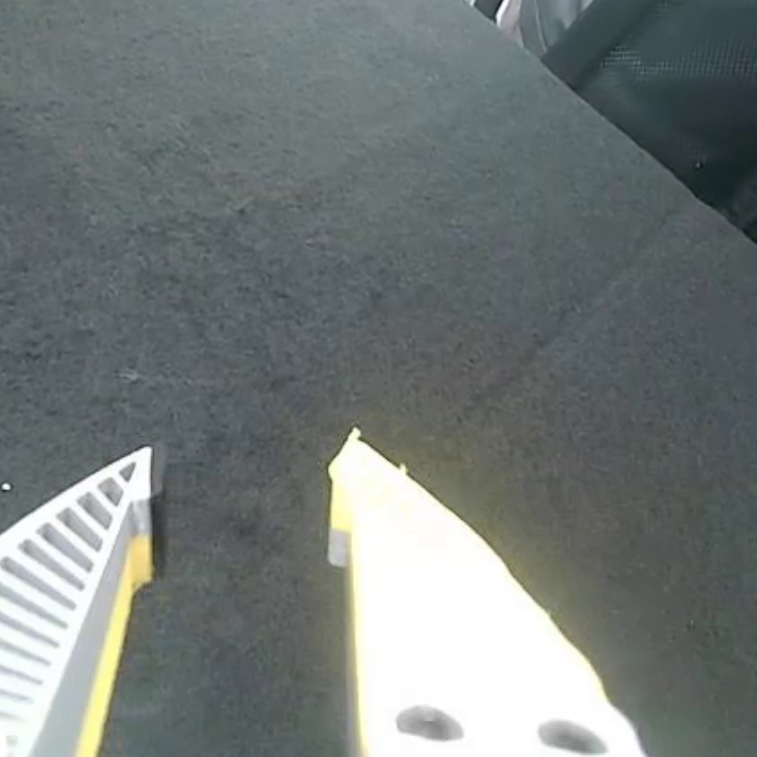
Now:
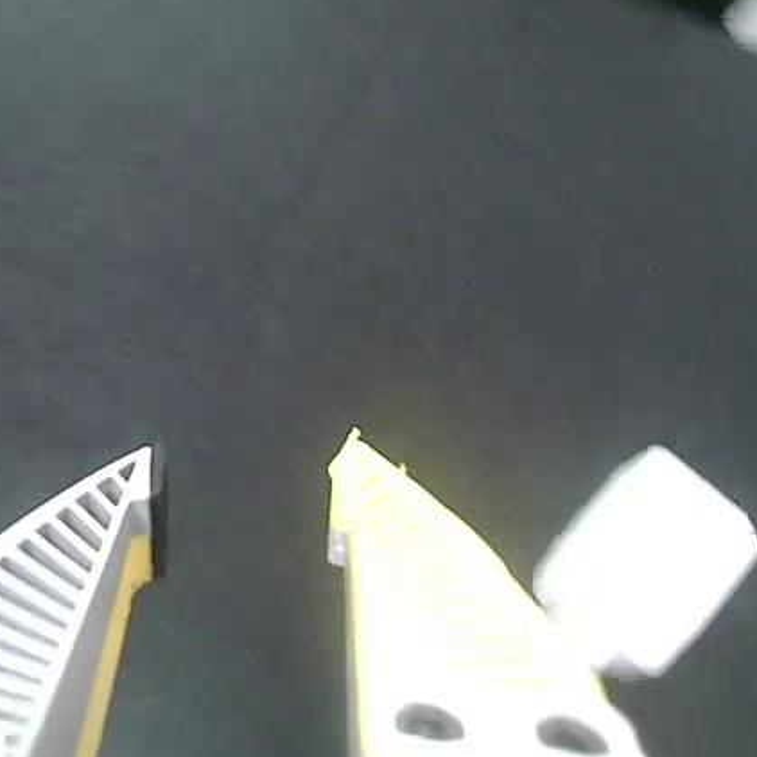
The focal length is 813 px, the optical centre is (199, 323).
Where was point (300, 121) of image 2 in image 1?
[524, 335]
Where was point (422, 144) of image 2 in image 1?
[628, 400]
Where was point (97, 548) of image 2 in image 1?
on the gripper
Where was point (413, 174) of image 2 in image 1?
[613, 425]
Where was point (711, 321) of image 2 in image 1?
out of view
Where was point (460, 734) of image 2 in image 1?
on the gripper
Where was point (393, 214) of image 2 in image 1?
[586, 455]
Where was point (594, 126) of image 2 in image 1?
out of view
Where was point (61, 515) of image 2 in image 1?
on the gripper
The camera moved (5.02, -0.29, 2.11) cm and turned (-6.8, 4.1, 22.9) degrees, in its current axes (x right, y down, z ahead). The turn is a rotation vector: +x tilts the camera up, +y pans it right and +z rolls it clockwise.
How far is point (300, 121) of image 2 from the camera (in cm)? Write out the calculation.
Same point in image 1: (524, 335)
Lens distortion: small
Corrected for the turn = (524, 335) rotated by (6.8, -4.1, -22.9) degrees = (424, 127)
Parallax in x = 424 − 300 = 124 px
Pixels from centre = 424 − 199 = 225 px
Depth = (focal length × move right − pixels from centre × move ahead) ÷ parallax = (813 × 5.02 − 225 × 2.11) ÷ 124 = (4081.26 − 474.75) ÷ 124 = 3606.51 ÷ 124 = 29.1 cm
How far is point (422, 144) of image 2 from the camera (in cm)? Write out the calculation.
Same point in image 1: (628, 400)
Lens distortion: small
Corrected for the turn = (628, 400) rotated by (6.8, -4.1, -22.9) degrees = (538, 148)
Parallax in x = 538 − 422 = 116 px
Pixels from centre = 538 − 199 = 339 px
Depth = (focal length × move right − pixels from centre × move ahead) ÷ parallax = (813 × 5.02 − 339 × 2.11) ÷ 116 = (4081.26 − 715.29) ÷ 116 = 3365.97 ÷ 116 = 29.0 cm
